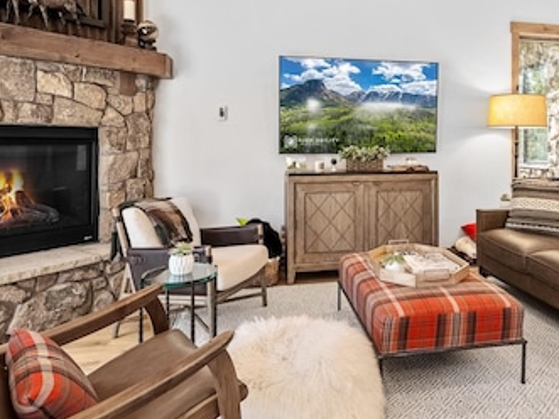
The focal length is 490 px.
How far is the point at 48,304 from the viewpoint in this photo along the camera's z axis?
3.40m

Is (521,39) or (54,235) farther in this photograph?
(521,39)

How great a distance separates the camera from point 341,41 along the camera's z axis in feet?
14.4

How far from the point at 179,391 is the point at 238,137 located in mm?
3014

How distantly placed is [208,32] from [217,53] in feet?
0.61

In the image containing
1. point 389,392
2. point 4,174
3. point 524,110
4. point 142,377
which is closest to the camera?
point 142,377

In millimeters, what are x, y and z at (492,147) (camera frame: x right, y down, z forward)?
(2168, -622, 4646)

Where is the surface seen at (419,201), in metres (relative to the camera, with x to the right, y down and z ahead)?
(1.23, -0.07, 4.14)

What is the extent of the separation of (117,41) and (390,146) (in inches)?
98.7

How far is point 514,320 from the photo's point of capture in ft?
7.38

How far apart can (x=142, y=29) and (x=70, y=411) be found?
3.23m

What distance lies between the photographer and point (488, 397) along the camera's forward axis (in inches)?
87.7

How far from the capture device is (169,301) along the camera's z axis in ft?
9.75

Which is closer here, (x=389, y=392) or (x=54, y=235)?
(x=389, y=392)

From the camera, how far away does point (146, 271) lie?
118 inches

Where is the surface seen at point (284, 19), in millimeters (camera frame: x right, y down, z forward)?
(53, -1735, 4318)

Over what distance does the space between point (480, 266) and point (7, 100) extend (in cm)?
353

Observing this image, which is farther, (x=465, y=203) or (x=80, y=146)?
(x=465, y=203)

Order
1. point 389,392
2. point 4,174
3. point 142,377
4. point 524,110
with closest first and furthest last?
point 142,377 < point 389,392 < point 4,174 < point 524,110

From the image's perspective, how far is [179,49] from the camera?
4.28 meters

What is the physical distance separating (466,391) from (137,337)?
1.93 meters

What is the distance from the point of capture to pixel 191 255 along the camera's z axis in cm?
274

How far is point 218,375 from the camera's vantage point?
154 cm
